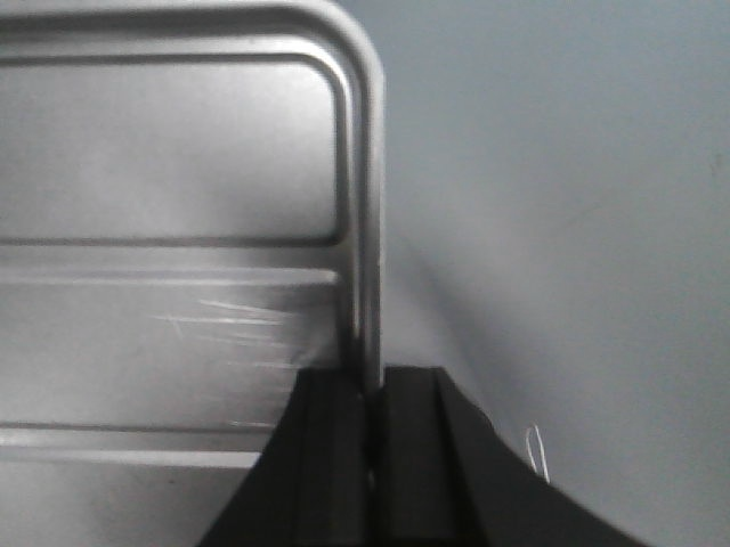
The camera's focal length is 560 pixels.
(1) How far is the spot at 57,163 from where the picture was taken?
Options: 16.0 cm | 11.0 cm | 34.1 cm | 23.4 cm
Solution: 11.0 cm
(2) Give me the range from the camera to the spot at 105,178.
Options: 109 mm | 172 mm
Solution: 109 mm
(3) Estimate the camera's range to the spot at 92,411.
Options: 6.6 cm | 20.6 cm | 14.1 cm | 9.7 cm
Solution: 14.1 cm
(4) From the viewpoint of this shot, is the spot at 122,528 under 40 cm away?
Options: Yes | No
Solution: Yes
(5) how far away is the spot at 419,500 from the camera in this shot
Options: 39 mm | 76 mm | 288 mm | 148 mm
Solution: 76 mm
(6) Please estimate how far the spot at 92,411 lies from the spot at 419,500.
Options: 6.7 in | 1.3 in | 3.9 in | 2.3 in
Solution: 3.9 in
